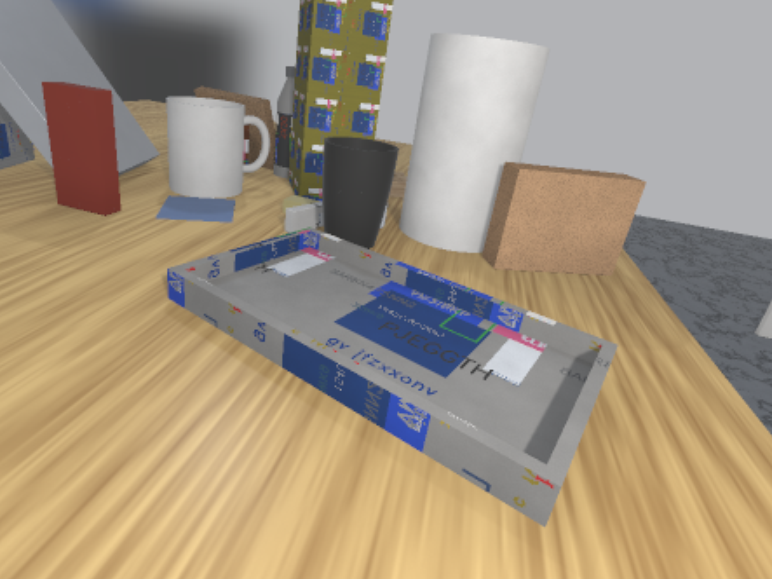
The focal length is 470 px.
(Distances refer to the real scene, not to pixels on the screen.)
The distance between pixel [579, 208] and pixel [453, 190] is 12 centimeters.
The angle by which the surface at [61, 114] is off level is 90 deg.
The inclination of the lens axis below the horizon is 26 deg.
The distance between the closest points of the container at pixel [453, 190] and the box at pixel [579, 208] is 1 centimeter.
